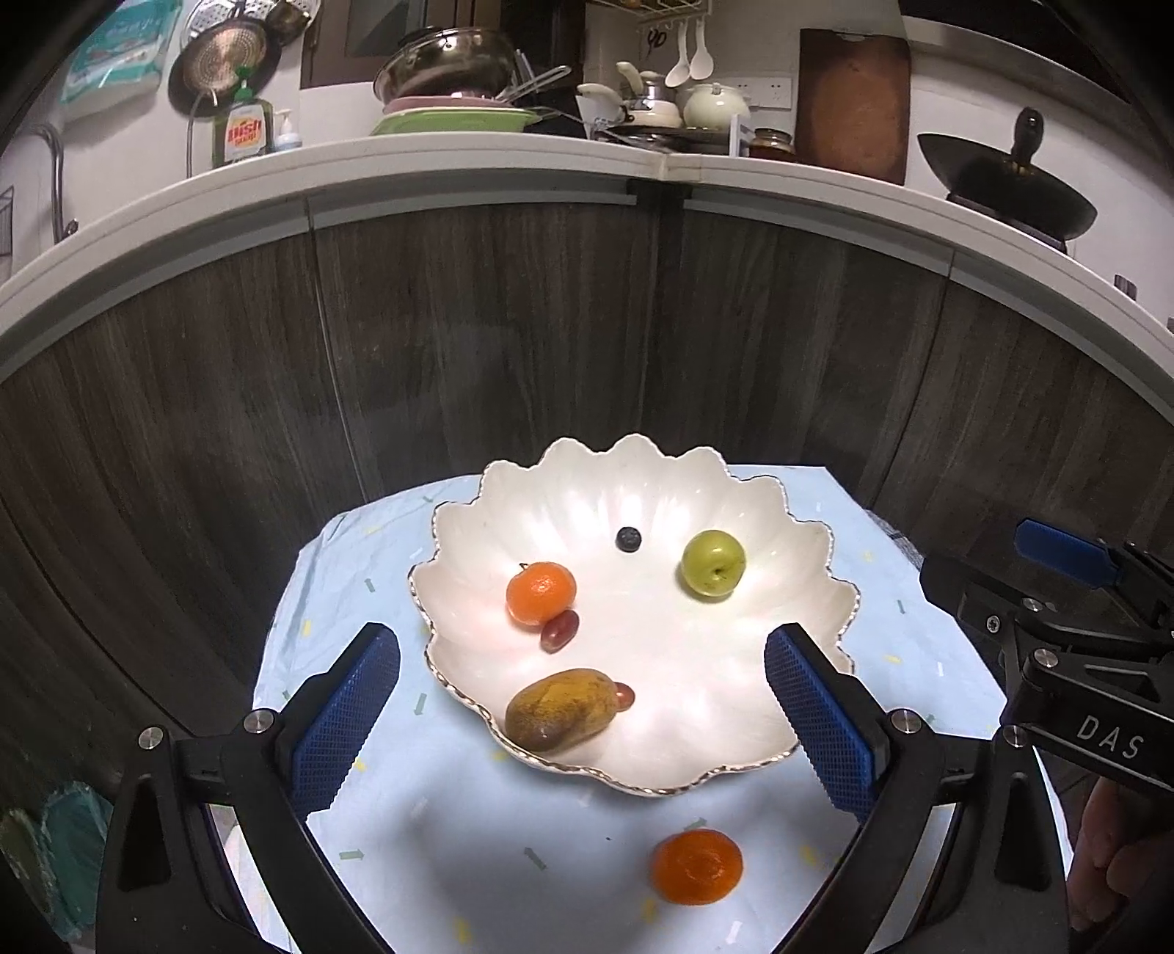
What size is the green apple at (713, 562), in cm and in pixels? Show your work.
Real span ≈ 5.2 cm
Endpoints: (697, 599), (726, 533)
Apparent span = √((726 − 697)² + (599 − 533)²) = 72 px
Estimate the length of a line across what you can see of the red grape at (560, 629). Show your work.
Real span ≈ 3.4 cm
Endpoints: (541, 649), (577, 613)
Apparent span = √((577 − 541)² + (649 − 613)²) = 51 px
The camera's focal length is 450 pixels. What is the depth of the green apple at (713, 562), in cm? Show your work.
Distance from the camera = focal length × real span ÷ apparent span = 450 × 5.2 ÷ 72 = 32.5 cm
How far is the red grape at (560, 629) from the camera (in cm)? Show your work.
Distance from the camera = focal length × real span ÷ apparent span = 450 × 3.4 ÷ 51 = 30.0 cm
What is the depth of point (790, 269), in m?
0.427
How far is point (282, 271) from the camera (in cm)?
28.3
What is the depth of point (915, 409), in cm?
38.0
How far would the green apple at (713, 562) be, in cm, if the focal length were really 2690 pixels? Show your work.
Distance from the camera = focal length × real span ÷ apparent span = 2690 × 5.2 ÷ 72 = 194.3 cm
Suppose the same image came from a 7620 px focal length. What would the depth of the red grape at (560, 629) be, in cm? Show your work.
Distance from the camera = focal length × real span ÷ apparent span = 7620 × 3.4 ÷ 51 = 508.0 cm
